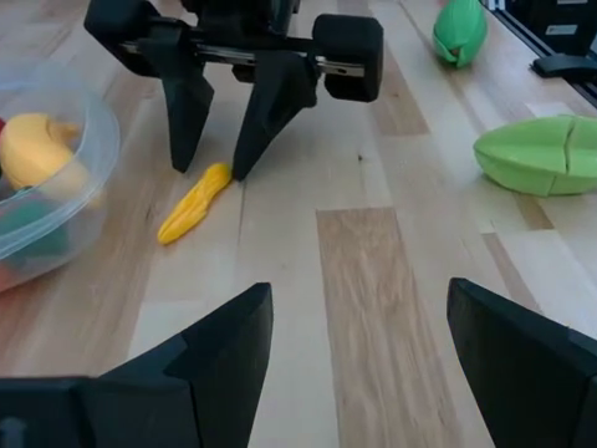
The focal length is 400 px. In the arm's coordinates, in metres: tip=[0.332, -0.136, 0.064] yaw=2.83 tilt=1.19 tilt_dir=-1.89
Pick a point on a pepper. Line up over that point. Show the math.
Pepper: at (188, 213)
Going straight down, the gripper lands at: (340, 418)
Error right in the image ~ -0.085 m
Error up in the image ~ 0.106 m
Image right, in the arm's axes = (cos(yaw), sin(yaw)) = (cos(2.83), sin(2.83)) = (-0.952, 0.307)
Image up, in the arm's axes = (-sin(yaw), cos(yaw)) = (-0.307, -0.952)
Move = error right * image right + error up * image up = -0.085 * (-0.952, 0.307) + 0.106 * (-0.307, -0.952) = (0.048, -0.127) m
Goal = tip + move = (0.332, -0.136) + (0.048, -0.127) = (0.380, -0.263) m
Distance to move = sqrt(0.048**2 + (-0.127)**2) = 0.136 m
Lined up already (within 0.02 m)? 0.136 >= 0.02, so no
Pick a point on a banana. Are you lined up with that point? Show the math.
Banana: at (36, 154)
Going straight down, the gripper lands at: (340, 418)
Error right in the image ~ -0.166 m
Error up in the image ~ 0.121 m
Image right, in the arm's axes = (cos(yaw), sin(yaw)) = (cos(2.83), sin(2.83)) = (-0.952, 0.307)
Image up, in the arm's axes = (-sin(yaw), cos(yaw)) = (-0.307, -0.952)
Move = error right * image right + error up * image up = -0.166 * (-0.952, 0.307) + 0.121 * (-0.307, -0.952) = (0.121, -0.166) m
Goal = tip + move = (0.332, -0.136) + (0.121, -0.166) = (0.453, -0.302) m
Distance to move = sqrt(0.121**2 + (-0.166)**2) = 0.205 m
Lined up (within 0.02 m)? 0.205 >= 0.02, so no
